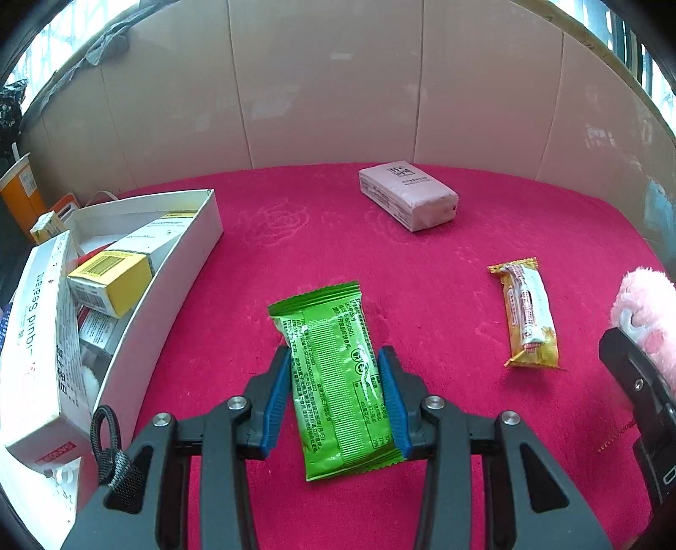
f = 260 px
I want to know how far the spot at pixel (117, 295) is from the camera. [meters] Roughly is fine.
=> 0.09m
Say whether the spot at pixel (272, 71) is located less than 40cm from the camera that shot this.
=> Yes
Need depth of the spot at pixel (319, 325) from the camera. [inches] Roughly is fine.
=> 5in
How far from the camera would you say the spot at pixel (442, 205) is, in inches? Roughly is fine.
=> 7in
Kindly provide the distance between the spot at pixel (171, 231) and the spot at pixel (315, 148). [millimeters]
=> 187mm
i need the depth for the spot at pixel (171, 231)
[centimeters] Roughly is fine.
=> 14cm
